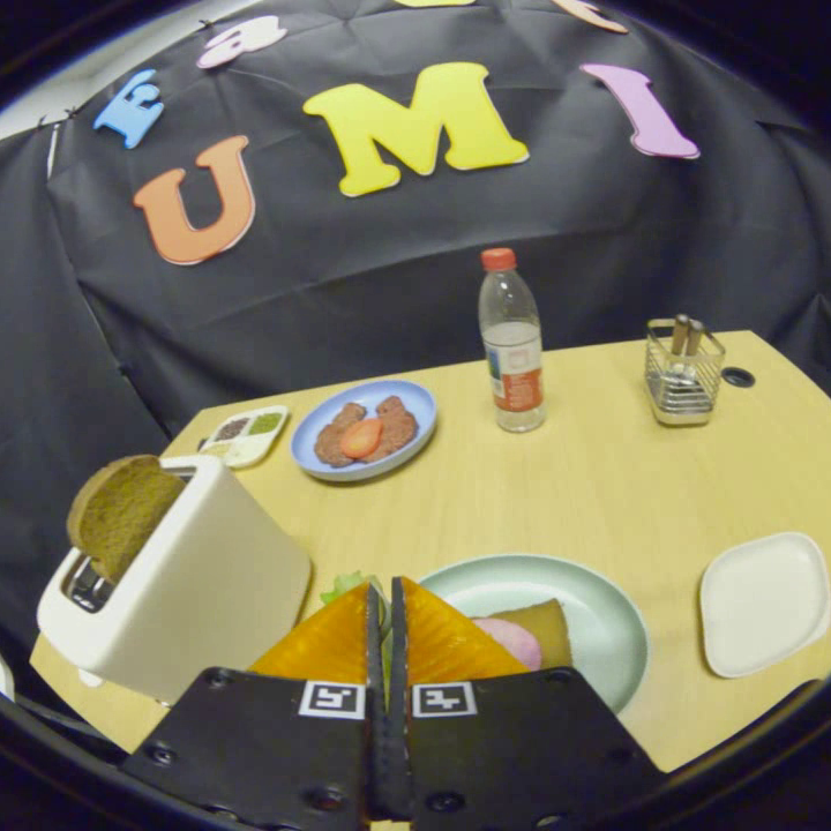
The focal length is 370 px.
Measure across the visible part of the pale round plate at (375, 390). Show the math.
Physical span ≈ 21.1 cm
Opposite edges: (294, 459), (434, 403)
Span in pixels = sqrt((434 - 294)^2 + (459 - 403)^2) = 151 px
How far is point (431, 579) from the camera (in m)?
0.265
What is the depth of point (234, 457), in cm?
54.4
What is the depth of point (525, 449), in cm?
41.6
